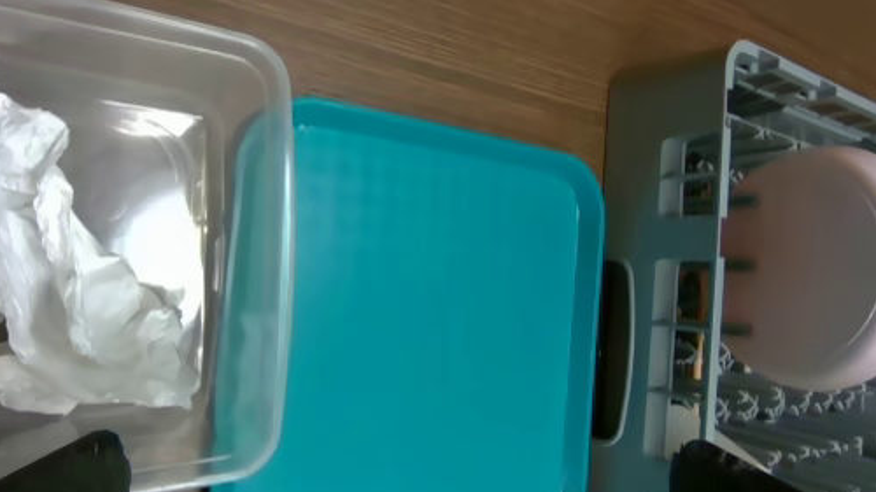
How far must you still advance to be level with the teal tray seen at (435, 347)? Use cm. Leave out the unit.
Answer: 27.0
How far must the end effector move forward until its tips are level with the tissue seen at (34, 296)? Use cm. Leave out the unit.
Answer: 14.7
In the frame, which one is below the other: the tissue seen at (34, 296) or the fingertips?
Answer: The fingertips.
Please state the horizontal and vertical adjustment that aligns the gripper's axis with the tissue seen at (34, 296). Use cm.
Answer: left 16.2, then down 5.2
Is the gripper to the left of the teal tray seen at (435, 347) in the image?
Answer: Yes.
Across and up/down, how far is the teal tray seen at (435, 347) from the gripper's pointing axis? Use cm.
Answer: right 2.5, then down 16.4
